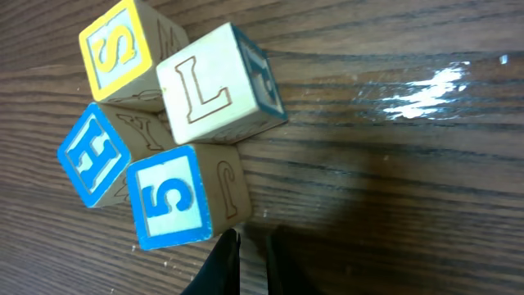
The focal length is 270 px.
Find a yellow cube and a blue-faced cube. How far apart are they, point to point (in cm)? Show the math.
Yellow cube: pixel (133, 37), depth: about 9.3 cm
Blue-faced cube: pixel (188, 188), depth: about 8.3 cm
Gap in the image plane: about 5.6 cm
Depth gap = 9.3 - 8.3 = 1.0 cm
Total distance = sqrt(gap in the image plane^2 + depth gap^2) = sqrt(5.6^2 + 1.0^2) = 5.7 cm
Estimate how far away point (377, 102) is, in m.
0.09
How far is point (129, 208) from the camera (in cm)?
13.2
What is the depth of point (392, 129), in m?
0.09
